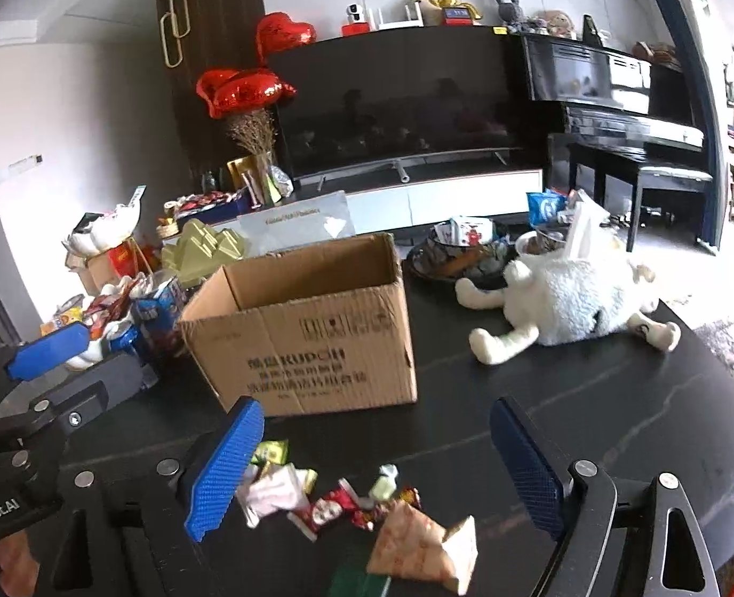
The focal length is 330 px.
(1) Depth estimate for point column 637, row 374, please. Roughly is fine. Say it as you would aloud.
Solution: thirty centimetres
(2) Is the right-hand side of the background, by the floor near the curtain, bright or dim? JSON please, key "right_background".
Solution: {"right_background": "bright"}
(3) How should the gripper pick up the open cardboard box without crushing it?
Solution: Pinch one upright side wall near the top rim with light force and lift slowly.
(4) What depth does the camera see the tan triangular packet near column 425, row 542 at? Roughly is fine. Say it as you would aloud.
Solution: nineteen centimetres
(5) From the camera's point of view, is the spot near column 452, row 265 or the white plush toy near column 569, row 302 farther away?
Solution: the spot near column 452, row 265
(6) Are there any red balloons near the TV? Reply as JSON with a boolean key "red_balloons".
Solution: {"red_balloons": true}
